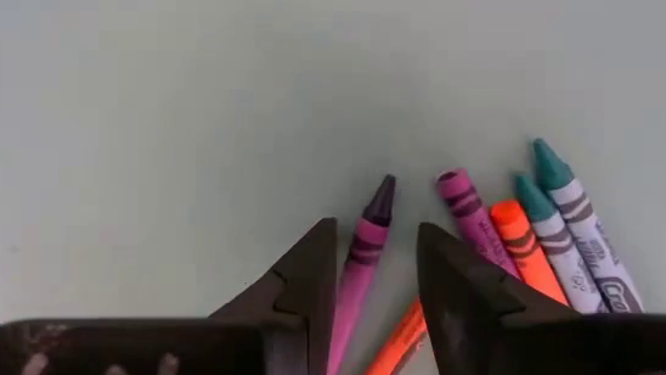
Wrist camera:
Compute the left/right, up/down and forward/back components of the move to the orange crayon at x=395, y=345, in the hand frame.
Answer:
Right: 0.6 centimeters, down: 3.0 centimeters, back: 0.8 centimeters.
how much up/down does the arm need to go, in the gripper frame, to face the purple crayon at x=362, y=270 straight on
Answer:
Down: 0.7 centimeters.
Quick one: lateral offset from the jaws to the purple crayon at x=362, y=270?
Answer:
Left: 0.4 centimeters.
